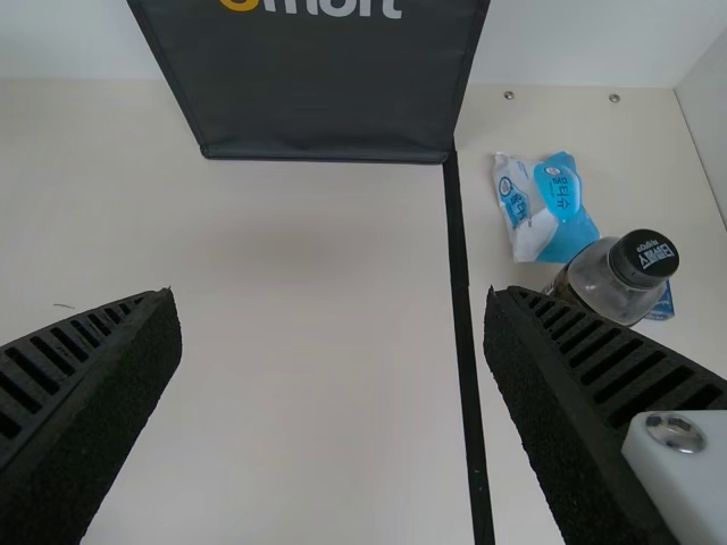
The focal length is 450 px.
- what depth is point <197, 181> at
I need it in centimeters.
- 51.9 cm
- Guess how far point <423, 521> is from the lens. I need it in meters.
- 0.378 m
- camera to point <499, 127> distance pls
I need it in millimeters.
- 561 mm
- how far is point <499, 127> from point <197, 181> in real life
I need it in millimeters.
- 375 mm
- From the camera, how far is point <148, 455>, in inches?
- 15.6 in
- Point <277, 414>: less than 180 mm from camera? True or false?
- false
